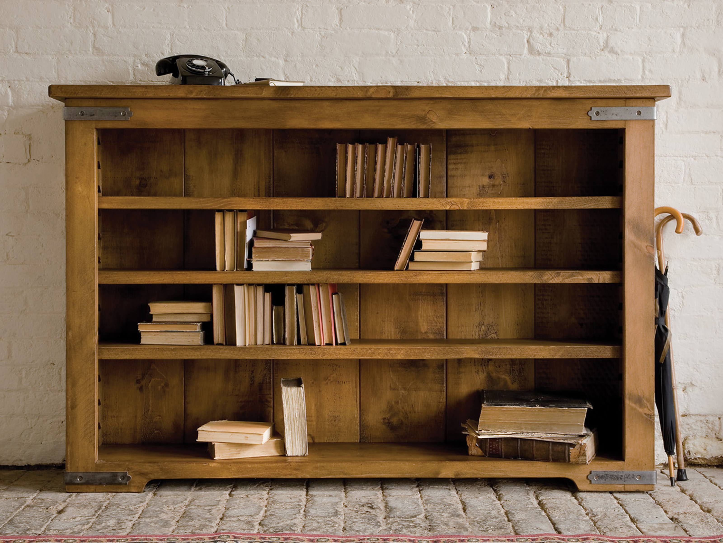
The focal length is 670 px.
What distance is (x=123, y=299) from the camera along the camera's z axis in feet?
8.52

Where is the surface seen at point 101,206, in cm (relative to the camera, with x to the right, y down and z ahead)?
(-90, -22, 233)

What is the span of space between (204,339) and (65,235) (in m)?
0.70

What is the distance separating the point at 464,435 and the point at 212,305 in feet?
3.58

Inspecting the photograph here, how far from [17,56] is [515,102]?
1.90 m

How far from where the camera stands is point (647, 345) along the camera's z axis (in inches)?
91.7

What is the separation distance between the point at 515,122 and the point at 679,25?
2.88 feet

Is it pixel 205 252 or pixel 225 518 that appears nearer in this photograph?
pixel 225 518

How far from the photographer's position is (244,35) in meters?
2.62

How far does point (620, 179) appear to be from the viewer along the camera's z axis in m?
2.38

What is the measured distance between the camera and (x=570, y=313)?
103 inches

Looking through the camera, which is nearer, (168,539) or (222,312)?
(168,539)

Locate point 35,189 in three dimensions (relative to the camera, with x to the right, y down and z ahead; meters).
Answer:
(-1.27, -0.32, 2.62)

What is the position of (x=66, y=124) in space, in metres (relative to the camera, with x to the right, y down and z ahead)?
(-1.01, -0.50, 2.30)

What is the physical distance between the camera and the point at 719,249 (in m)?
2.62

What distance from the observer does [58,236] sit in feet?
8.61

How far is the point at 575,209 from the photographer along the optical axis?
260 cm

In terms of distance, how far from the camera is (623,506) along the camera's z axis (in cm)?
221

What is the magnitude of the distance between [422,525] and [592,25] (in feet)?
6.40

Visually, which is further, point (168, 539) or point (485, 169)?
point (485, 169)

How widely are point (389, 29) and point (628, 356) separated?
1513 mm
